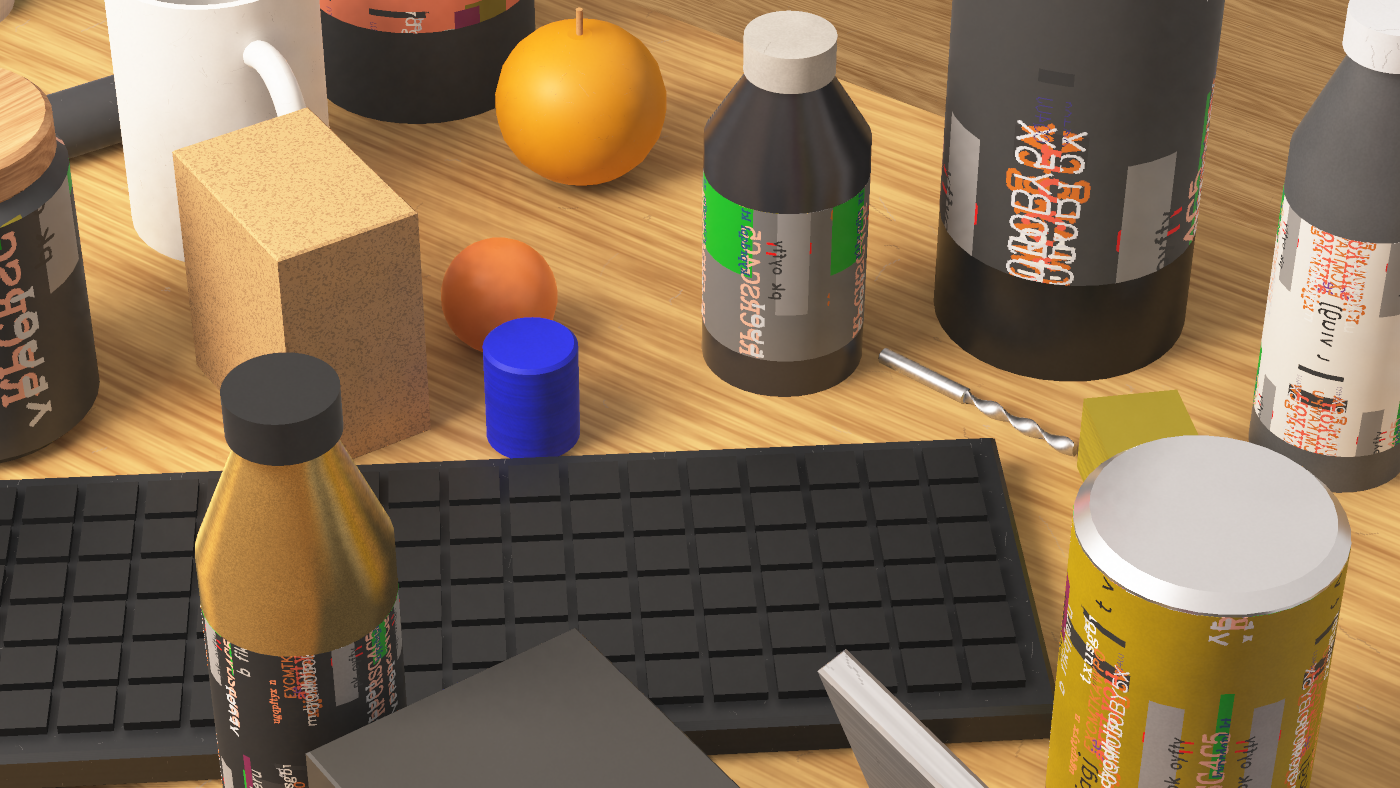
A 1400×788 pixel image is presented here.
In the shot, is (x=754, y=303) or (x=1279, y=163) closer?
(x=754, y=303)

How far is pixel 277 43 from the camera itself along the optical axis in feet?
3.503

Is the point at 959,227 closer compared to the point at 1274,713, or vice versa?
the point at 1274,713

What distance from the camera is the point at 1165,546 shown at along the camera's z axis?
82.2 cm

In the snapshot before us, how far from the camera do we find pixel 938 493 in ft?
3.235

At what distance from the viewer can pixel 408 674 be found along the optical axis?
0.918m

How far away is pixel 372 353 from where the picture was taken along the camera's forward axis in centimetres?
100.4

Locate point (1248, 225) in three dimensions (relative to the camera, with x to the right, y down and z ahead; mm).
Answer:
(458, -141, 2604)

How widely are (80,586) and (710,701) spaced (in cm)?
19.7

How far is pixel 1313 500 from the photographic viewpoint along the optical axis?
0.837 m

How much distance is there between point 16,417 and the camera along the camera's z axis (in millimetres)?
1007

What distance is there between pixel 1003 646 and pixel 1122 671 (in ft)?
0.330

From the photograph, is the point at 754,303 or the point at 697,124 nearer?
the point at 754,303

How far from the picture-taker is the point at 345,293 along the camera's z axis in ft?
3.230

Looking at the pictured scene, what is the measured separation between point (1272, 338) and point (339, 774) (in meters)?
0.363

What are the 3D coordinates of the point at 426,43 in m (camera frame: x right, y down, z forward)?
(-0.102, -0.131, 1.166)

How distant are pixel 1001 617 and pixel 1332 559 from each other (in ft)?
0.469
